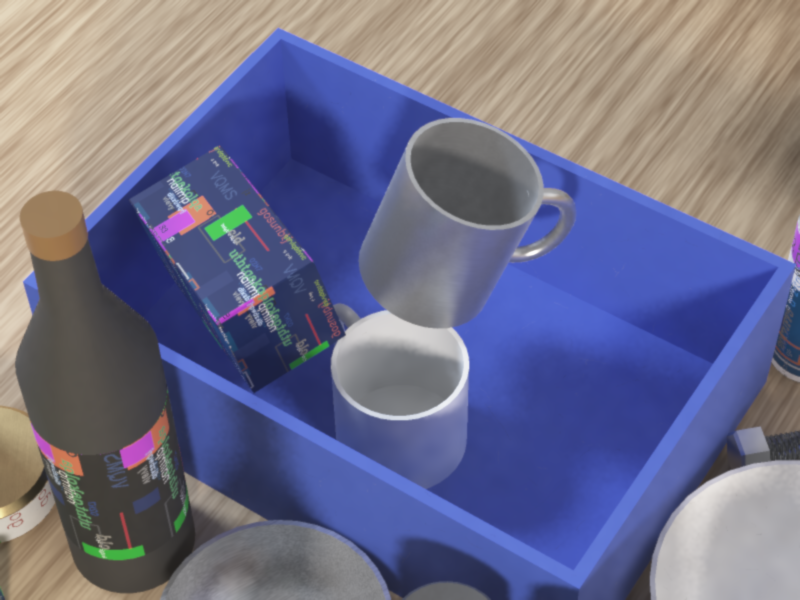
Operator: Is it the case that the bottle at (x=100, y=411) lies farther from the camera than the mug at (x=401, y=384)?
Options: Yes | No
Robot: No
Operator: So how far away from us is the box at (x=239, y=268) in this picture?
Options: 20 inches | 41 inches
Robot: 41 inches
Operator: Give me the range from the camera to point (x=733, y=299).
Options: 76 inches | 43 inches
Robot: 43 inches
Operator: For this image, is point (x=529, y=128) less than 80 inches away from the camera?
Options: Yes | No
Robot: Yes
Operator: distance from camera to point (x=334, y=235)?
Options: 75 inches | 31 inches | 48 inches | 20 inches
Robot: 48 inches
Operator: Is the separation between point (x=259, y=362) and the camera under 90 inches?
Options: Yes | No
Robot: Yes
